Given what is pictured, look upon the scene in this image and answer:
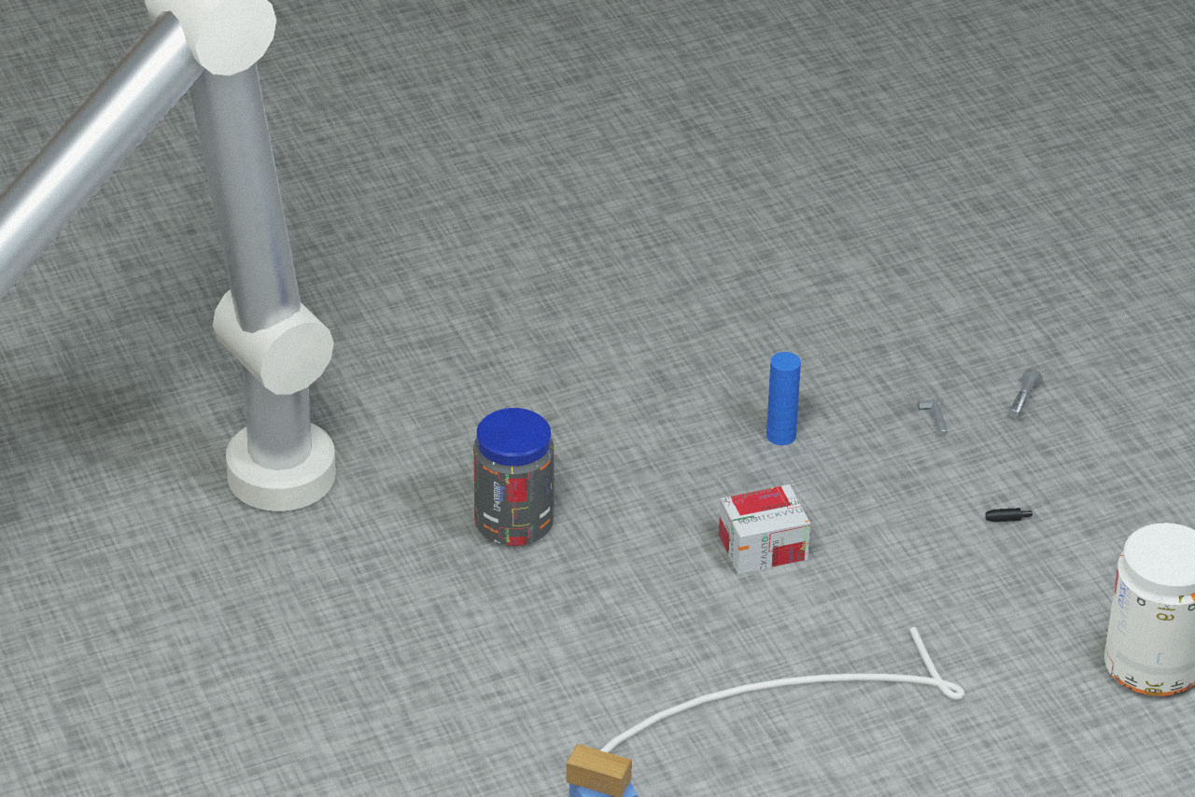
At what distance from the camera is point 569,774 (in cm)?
285.8

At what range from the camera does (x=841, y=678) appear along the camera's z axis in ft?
9.904

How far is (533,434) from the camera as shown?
121.93 inches

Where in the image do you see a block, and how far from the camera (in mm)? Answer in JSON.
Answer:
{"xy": [598, 771], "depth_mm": 2844}

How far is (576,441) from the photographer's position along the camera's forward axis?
128.34 inches

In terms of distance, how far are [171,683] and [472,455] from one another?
0.391 metres

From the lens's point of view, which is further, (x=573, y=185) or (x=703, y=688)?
(x=573, y=185)

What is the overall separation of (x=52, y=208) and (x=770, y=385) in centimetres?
73.7

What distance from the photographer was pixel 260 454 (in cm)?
316.4

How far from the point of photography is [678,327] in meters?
3.391

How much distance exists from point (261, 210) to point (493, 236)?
55.3cm

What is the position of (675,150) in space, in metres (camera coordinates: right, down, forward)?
(0.080, -0.255, 3.611)

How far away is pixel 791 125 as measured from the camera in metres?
3.648

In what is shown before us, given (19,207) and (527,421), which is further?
(527,421)

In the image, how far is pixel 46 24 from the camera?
377.2 cm

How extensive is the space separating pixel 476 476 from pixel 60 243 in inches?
23.68

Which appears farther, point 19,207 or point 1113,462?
point 1113,462

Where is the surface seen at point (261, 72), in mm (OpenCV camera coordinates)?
(-354, -344, 3709)
